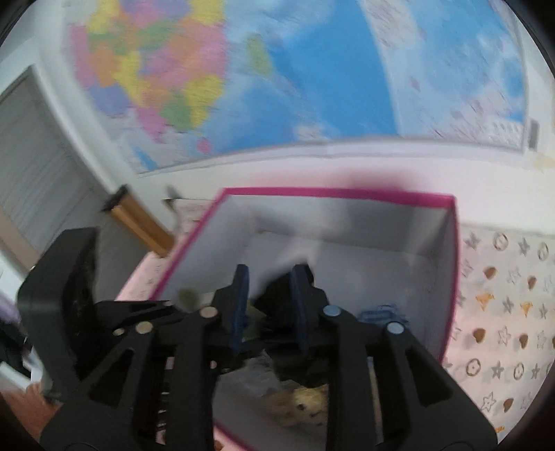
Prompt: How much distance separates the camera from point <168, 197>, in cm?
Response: Around 60.9 cm.

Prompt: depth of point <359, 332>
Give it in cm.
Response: The depth is 6.6 cm.

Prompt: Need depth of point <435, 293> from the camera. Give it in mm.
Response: 145 mm.

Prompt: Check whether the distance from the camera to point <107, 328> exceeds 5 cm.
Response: Yes

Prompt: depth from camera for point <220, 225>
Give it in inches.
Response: I'd estimate 12.0 in.

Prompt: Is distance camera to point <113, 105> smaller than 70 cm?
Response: Yes

